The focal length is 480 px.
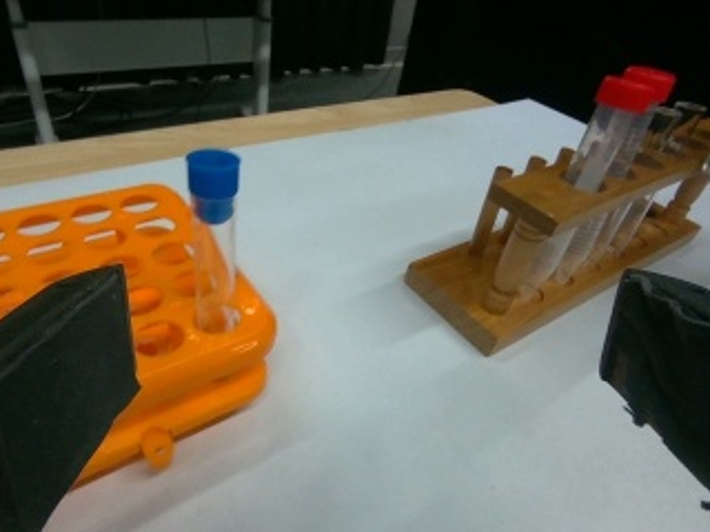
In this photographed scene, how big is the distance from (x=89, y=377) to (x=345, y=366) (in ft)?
0.561

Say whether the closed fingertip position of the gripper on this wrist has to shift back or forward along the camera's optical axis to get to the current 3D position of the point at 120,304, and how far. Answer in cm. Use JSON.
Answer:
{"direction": "back", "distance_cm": 3.5}

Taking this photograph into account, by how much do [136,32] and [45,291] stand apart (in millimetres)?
1731

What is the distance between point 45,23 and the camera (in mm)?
1323

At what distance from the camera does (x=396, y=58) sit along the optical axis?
2.705 meters

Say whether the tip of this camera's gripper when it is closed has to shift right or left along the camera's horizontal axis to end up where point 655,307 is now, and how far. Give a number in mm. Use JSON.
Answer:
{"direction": "right", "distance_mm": 45}

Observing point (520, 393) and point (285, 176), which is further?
point (285, 176)

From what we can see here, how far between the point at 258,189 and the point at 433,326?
16.6 cm

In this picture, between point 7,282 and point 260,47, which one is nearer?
point 7,282

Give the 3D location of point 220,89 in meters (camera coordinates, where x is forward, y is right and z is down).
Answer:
(2.110, -0.601, -0.787)

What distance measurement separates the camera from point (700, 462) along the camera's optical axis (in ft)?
0.236

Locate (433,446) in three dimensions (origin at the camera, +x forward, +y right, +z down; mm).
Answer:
(210, 34, 78)

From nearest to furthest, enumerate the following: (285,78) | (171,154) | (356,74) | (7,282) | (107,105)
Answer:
(7,282) < (171,154) < (107,105) < (285,78) < (356,74)

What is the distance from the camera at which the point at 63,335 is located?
65mm

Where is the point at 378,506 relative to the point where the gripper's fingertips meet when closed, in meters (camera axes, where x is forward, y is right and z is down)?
(0.071, 0.007, 0.085)

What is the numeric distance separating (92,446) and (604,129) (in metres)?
0.232

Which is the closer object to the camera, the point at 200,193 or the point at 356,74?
the point at 200,193

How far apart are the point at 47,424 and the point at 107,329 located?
1.7 centimetres

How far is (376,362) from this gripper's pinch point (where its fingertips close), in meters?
0.134

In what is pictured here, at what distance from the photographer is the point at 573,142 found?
1.686 ft

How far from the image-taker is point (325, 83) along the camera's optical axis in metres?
2.363

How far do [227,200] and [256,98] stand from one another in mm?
1787

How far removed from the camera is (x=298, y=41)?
2248mm

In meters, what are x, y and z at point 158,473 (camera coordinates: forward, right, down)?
(0.179, -0.075, 0.080)

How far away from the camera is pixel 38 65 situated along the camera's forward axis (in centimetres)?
137.5

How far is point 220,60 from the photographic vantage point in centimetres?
170.5

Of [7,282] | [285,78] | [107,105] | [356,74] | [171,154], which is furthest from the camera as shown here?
[356,74]
